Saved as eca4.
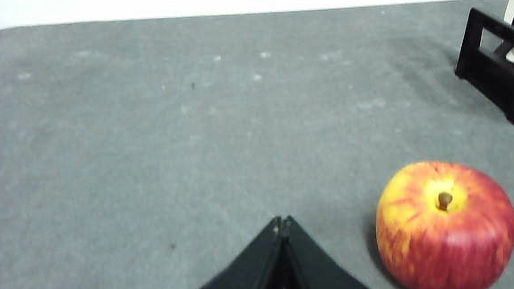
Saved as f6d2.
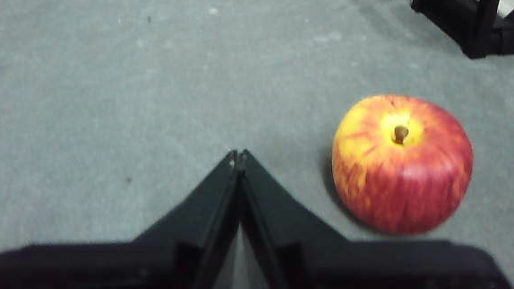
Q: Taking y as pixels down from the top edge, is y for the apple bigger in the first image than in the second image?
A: Yes
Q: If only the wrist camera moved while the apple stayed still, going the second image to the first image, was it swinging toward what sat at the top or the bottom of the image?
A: The top
